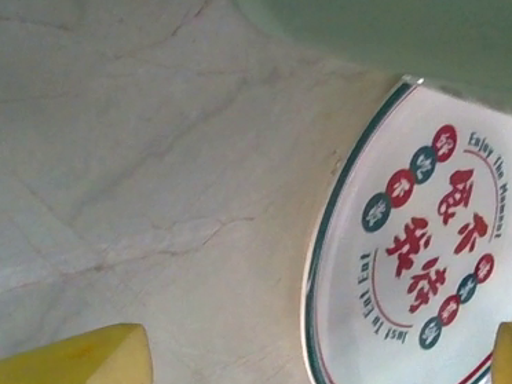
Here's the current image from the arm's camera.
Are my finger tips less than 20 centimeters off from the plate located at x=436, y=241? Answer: Yes
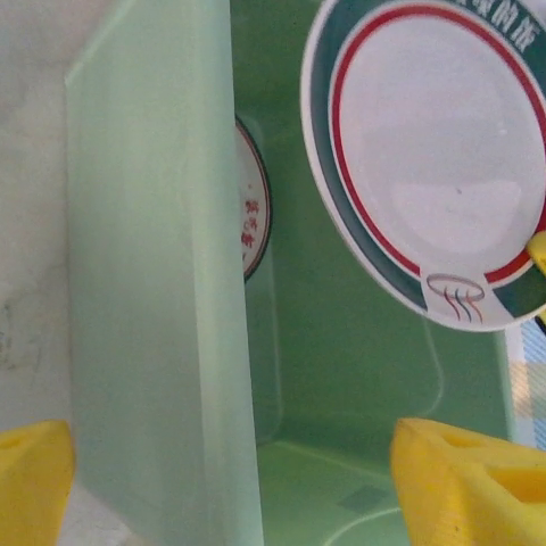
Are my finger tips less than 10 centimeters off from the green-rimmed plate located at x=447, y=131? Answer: No
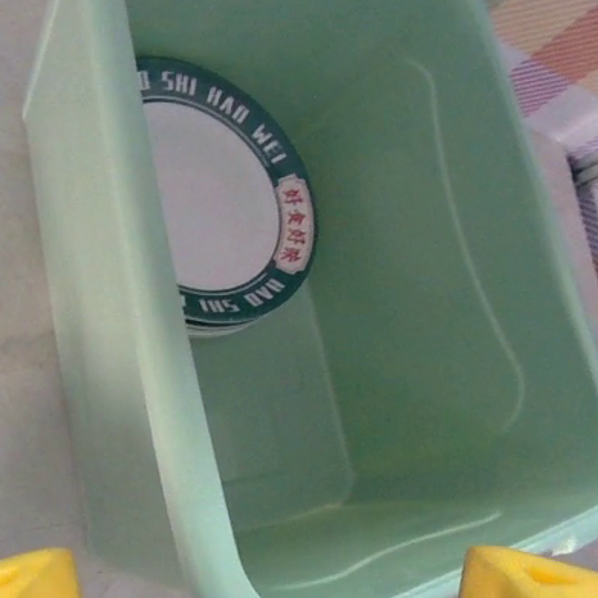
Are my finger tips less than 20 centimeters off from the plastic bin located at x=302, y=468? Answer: No
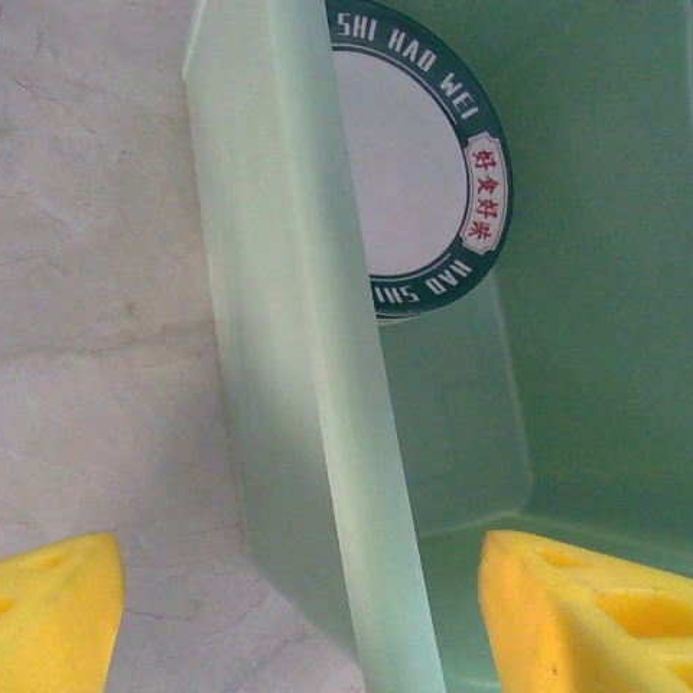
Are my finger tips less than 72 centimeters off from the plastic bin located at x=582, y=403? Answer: Yes
